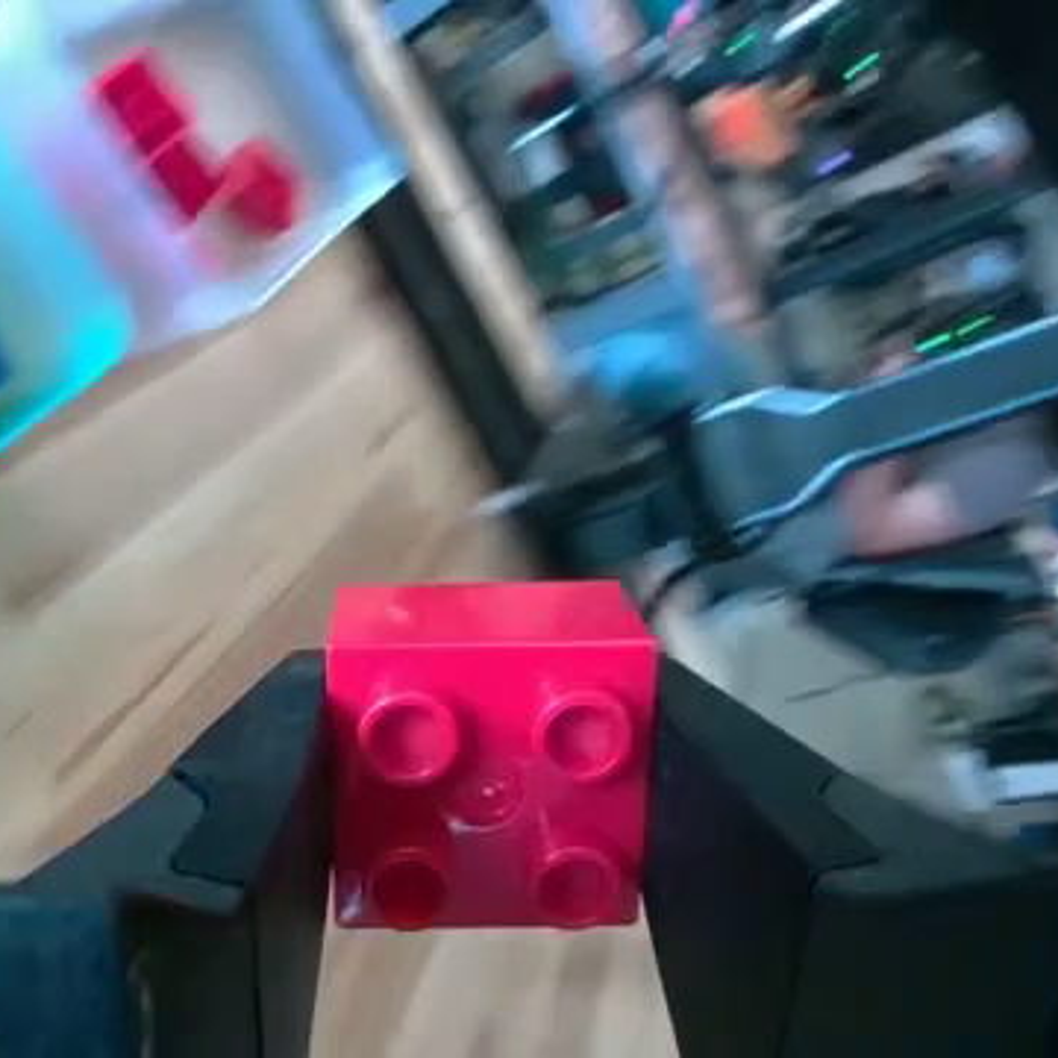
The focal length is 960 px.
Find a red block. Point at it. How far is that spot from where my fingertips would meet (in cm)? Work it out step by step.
Where the fingertips would meet: at (480, 704), depth ~ 11.0 cm
Red block: at (486, 674), depth ~ 8.9 cm
Forward = object depth - fingertip depth = 8.9 - 11.0 = -2.1 cm
Right of the fingertips ~ -0.1 cm
Down from the fingertips ~ -0.6 cm
Distance = sqrt(forward**2 + right**2 + down**2) = sqrt((-2.1)**2 + (-0.1)**2 + (-0.6)**2) = 2.2 cm
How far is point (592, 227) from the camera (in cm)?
253.3
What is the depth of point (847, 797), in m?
0.07
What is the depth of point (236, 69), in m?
0.46
